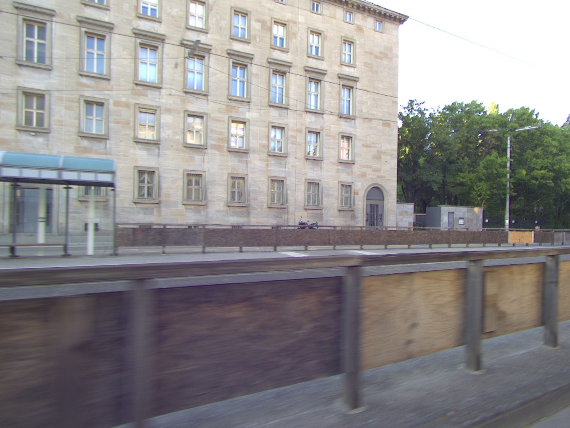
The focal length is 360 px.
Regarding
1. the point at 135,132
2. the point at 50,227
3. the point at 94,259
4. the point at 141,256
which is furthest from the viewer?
the point at 135,132

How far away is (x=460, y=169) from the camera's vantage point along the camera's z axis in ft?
136

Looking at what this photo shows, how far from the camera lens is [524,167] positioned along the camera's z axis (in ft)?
138

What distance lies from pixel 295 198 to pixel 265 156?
4156mm

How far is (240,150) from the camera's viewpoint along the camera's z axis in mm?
28056

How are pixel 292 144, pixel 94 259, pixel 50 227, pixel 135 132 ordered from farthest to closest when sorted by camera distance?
pixel 292 144
pixel 135 132
pixel 50 227
pixel 94 259

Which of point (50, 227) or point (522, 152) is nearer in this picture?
point (50, 227)

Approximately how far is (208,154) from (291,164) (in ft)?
22.9

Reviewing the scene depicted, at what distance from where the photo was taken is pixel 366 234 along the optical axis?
16410 millimetres

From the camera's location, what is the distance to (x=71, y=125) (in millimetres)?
23185

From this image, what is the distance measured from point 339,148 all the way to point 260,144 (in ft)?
24.9

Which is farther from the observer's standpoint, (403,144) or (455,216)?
(403,144)

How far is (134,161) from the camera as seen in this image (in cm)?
2482

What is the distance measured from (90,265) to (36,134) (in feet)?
58.4

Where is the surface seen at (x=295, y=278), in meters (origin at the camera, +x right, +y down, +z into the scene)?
(0.25, 1.55, 8.96)

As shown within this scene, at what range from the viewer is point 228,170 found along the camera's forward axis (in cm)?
2762

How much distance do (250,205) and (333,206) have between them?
781 cm

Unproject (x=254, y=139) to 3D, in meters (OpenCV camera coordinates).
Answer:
(-2.48, -5.67, 28.59)

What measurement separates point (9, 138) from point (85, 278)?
19.0 meters

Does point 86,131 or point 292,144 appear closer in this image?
point 86,131

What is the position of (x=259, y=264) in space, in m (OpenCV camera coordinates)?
(-0.76, 1.46, 10.77)

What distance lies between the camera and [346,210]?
3229cm

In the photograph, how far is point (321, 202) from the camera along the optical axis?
3120 cm
